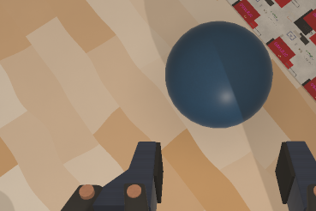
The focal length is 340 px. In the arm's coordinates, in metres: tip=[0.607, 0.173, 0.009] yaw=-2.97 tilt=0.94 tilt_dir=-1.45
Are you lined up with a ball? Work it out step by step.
Ball: pixel (218, 75)
Spot straight below the gripper: (197, 163)
Gap right in the image ≈ 0.007 m
Gap up in the image ≈ 0.045 m
Image right, in the arm's axes = (cos(yaw), sin(yaw)) = (cos(-2.97), sin(-2.97)) = (-0.985, -0.171)
Image up, in the arm's axes = (-sin(yaw), cos(yaw)) = (0.171, -0.985)
Move = gap right × image right + gap up × image up = 0.007 × (-0.985, -0.171) + 0.045 × (0.171, -0.985) = (0.001, -0.046) m
Target = tip + move = (0.607, 0.173) + (0.001, -0.046) = (0.608, 0.127) m
Distance to move = √(0.001² + (-0.046)²) = 0.046 m
Lined up (within 0.02 m)? 0.046 ≥ 0.02, so no
